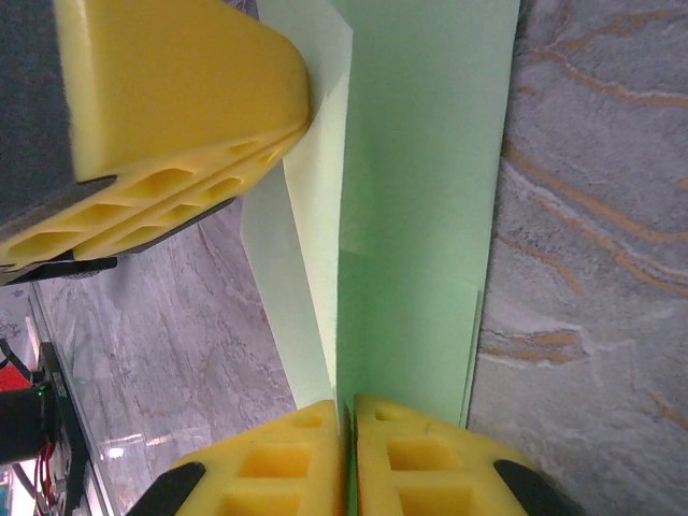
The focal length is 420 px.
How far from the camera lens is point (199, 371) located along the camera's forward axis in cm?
17.4

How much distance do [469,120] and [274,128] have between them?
38 mm

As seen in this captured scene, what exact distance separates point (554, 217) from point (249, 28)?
0.061 metres

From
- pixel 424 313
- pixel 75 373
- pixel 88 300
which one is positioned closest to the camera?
pixel 424 313

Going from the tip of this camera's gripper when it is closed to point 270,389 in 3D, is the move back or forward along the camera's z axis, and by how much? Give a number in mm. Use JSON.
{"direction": "forward", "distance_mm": 42}

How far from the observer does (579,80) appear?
0.070 meters

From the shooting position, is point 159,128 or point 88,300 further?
point 88,300

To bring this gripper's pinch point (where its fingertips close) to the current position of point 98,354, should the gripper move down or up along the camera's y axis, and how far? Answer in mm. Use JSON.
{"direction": "down", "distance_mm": 34}

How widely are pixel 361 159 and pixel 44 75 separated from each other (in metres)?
0.059

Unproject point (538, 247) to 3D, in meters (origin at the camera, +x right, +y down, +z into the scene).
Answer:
(0.034, -0.002, 0.074)

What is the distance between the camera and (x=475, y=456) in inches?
2.55

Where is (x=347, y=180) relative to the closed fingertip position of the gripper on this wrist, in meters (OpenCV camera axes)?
(-0.001, -0.054, 0.004)

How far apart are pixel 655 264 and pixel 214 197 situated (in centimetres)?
8.6

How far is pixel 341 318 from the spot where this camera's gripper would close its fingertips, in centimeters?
2.3

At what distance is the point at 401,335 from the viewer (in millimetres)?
92

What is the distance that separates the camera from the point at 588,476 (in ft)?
0.219

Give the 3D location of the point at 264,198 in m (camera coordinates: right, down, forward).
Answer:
(-0.026, -0.019, 0.135)

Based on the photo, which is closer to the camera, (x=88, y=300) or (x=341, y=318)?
(x=341, y=318)

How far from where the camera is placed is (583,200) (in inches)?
2.72

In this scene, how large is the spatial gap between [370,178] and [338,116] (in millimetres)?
15

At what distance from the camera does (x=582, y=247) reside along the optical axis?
0.069m

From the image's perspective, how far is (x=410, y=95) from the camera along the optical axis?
0.293 feet

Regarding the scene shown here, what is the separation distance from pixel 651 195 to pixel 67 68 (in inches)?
3.36

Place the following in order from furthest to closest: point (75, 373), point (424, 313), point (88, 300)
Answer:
point (75, 373) → point (88, 300) → point (424, 313)

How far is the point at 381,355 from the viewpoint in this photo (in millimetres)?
95

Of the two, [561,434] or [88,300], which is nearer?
[561,434]

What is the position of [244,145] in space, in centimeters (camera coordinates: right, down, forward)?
(-1.8, -2.0, 7.5)
